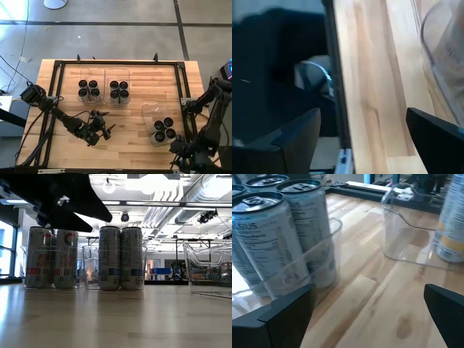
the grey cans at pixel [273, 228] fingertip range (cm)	10.6
